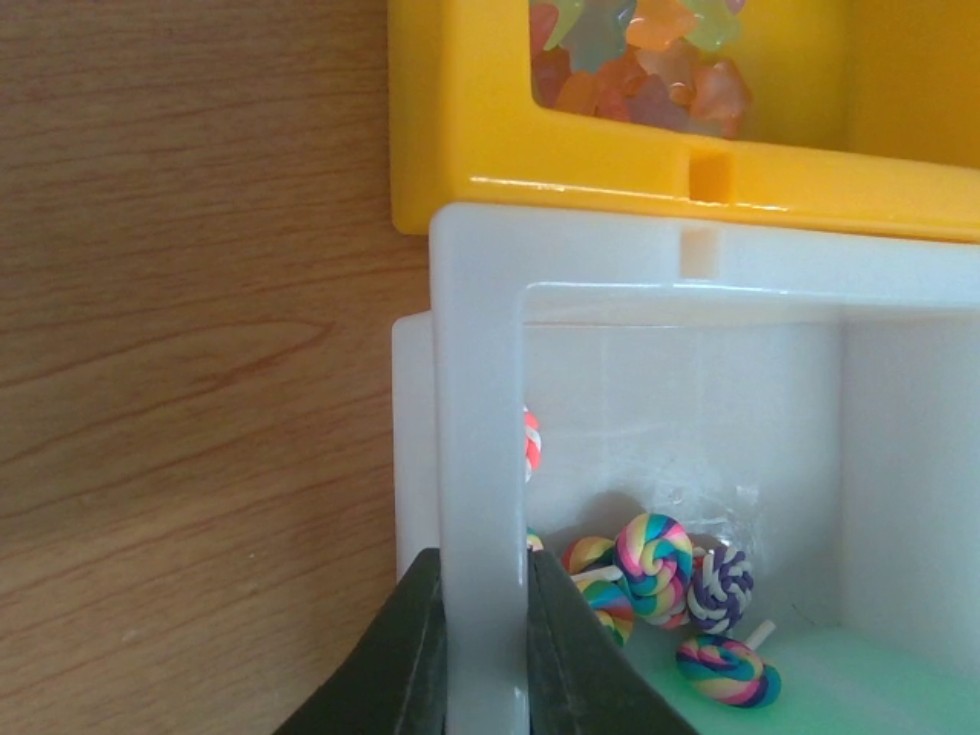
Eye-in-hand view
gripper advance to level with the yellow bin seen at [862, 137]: 12 centimetres
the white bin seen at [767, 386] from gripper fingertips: 12 centimetres
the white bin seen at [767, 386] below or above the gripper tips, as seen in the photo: above
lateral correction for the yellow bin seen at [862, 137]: right
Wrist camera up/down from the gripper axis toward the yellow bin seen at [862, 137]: up
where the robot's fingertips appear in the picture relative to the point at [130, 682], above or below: above
